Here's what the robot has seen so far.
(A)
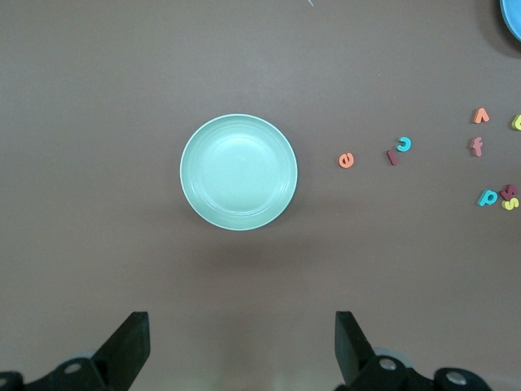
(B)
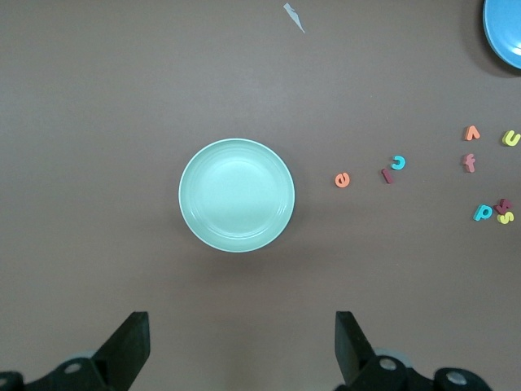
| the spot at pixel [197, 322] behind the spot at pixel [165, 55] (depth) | 8.2cm |
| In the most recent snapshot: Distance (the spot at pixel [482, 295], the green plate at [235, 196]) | 51.6cm |
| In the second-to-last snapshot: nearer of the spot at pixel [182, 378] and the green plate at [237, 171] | The green plate at [237, 171] |
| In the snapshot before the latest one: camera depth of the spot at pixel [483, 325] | 62.5cm |
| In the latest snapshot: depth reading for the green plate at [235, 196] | 55.7cm |
